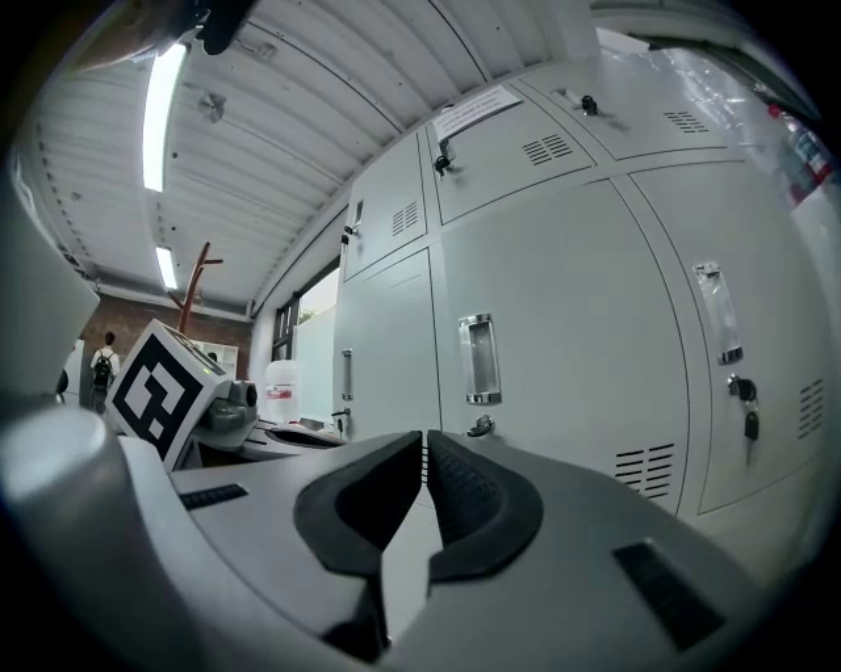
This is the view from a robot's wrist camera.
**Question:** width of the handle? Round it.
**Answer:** 5 centimeters.

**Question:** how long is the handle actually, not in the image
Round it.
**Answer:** 11 centimeters.

